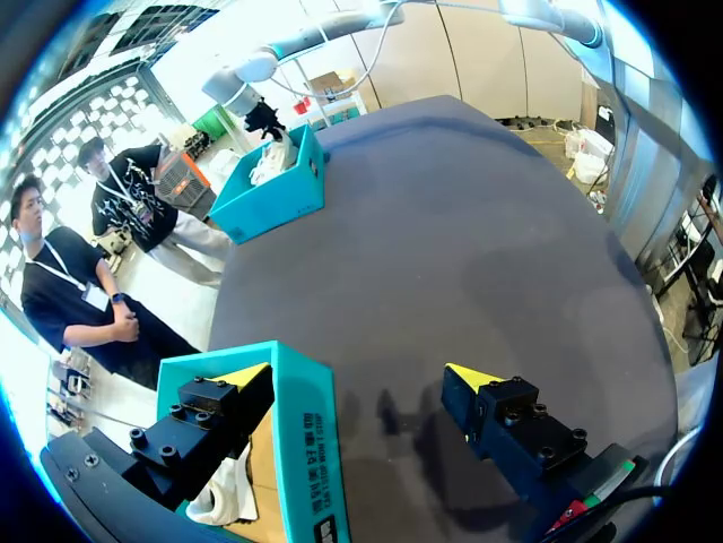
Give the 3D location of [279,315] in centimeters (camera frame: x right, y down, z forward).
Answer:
(-16.0, 7.6, 46.0)

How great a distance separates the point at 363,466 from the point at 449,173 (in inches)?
24.57

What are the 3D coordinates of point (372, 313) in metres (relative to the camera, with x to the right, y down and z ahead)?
(0.022, 0.061, 0.395)

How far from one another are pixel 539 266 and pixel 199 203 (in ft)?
11.64

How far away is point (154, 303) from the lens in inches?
91.52

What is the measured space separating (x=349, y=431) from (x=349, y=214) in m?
0.45

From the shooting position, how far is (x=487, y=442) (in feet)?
0.19

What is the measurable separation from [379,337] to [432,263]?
0.16 meters

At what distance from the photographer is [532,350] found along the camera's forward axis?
0.27 m

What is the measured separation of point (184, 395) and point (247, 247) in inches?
25.20

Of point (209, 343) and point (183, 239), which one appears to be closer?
point (209, 343)

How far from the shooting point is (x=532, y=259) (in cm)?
33.9

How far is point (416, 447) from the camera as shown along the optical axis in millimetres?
258

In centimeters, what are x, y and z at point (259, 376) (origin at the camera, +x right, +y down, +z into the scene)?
(-4.4, 4.3, 9.2)

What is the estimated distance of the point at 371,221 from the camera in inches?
20.31

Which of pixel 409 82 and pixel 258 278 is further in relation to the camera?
pixel 409 82

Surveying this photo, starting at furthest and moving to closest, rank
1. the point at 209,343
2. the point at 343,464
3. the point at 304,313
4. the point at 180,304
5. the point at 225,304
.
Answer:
1. the point at 180,304
2. the point at 225,304
3. the point at 209,343
4. the point at 304,313
5. the point at 343,464

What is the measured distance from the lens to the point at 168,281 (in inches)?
96.18

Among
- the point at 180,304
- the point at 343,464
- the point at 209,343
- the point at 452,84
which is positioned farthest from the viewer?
the point at 180,304

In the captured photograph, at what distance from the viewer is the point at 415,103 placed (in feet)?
2.88

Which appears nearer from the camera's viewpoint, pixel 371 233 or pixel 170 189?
pixel 371 233

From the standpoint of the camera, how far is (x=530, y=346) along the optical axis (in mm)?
273

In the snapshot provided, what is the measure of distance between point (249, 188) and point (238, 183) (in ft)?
0.20
